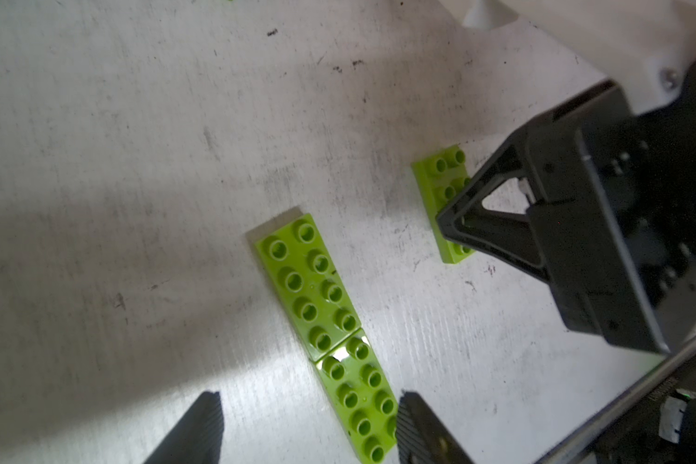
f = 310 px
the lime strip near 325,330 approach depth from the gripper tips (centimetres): 5.5
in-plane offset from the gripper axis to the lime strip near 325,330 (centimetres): right: 0.7 and down: 2.3
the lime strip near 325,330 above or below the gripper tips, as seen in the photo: above
